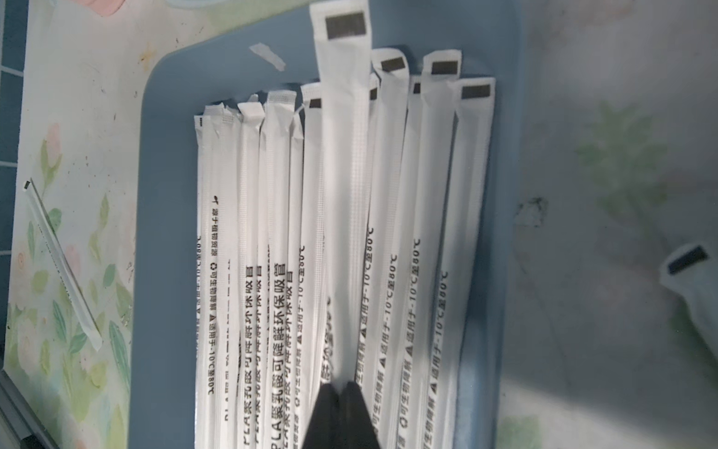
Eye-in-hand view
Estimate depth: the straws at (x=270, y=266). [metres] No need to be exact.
Approximately 0.16 m.
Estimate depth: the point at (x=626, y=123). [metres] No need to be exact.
Approximately 0.11 m.
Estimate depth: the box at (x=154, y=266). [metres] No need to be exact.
Approximately 0.17 m.
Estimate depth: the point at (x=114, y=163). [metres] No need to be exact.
Approximately 0.26 m.
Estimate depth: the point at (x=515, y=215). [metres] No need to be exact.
Approximately 0.12 m.
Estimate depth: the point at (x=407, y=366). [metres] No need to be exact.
Approximately 0.13 m.
